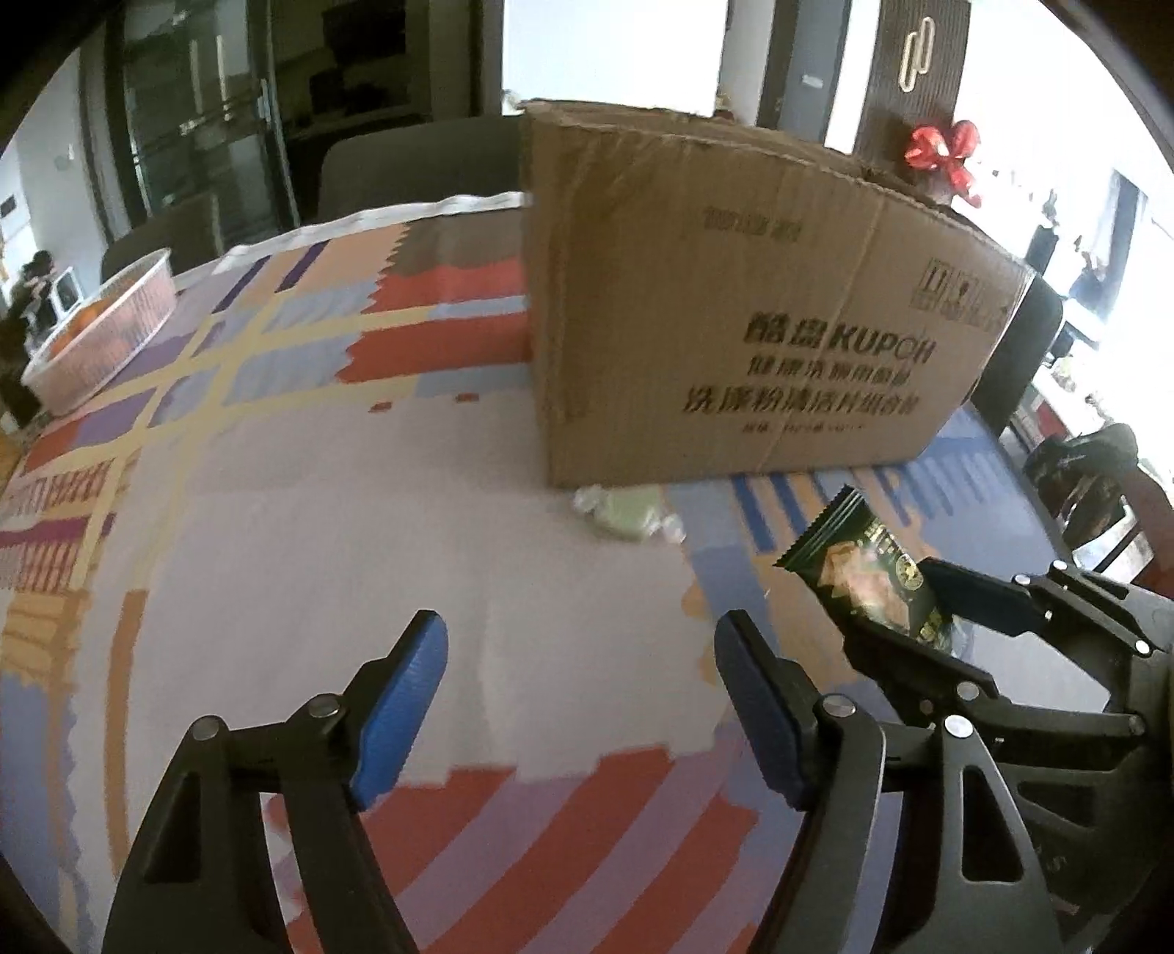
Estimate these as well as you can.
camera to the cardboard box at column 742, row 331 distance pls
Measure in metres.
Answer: around 0.137 metres
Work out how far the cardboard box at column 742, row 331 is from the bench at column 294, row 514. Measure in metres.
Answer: around 0.210 metres
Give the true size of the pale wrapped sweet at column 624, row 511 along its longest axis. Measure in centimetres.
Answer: around 4.6 centimetres
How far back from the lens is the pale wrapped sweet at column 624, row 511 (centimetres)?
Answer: around 18.8 centimetres
